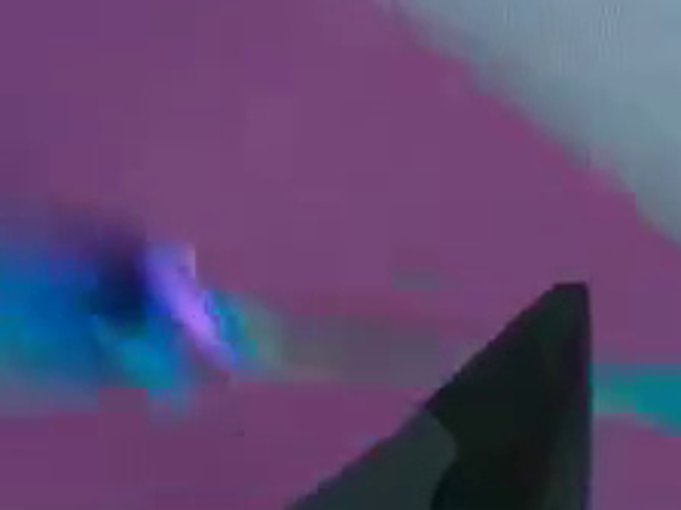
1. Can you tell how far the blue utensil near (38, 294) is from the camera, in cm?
20.1 centimetres
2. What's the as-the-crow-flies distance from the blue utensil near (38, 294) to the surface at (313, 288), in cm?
4.9 centimetres
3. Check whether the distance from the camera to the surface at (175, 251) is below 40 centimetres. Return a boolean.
true
